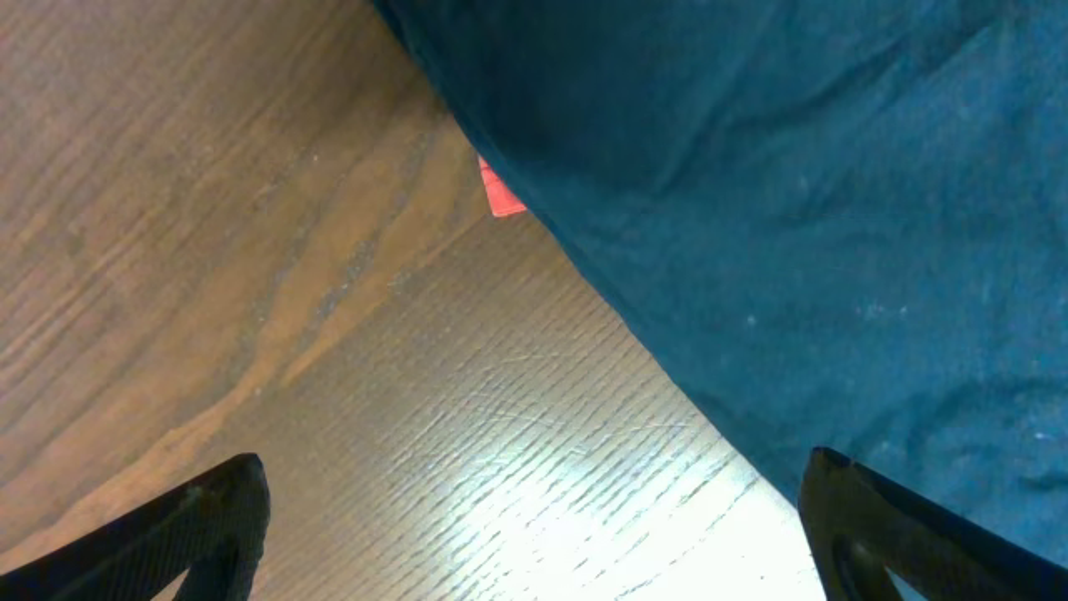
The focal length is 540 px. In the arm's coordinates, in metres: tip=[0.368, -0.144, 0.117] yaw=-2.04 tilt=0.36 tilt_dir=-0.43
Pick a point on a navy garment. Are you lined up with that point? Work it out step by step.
Navy garment: at (785, 159)
Going straight down, the gripper lands at: (535, 362)
Gap right in the image: about 0.093 m
Gap up in the image: about 0.081 m
Image right, in the arm's axes = (cos(yaw), sin(yaw)) = (cos(-2.04), sin(-2.04)) = (-0.452, -0.892)
Image up, in the arm's axes = (-sin(yaw), cos(yaw)) = (0.892, -0.452)
Move = gap right * image right + gap up * image up = 0.093 * (-0.452, -0.892) + 0.081 * (0.892, -0.452) = (0.030, -0.120) m
Target = tip + move = (0.368, -0.144) + (0.030, -0.120) = (0.398, -0.264) m
Length of the move = sqrt(0.030^2 + (-0.120)^2) = 0.124 m
Lined up (within 0.02 m)? 0.124 >= 0.02, so no
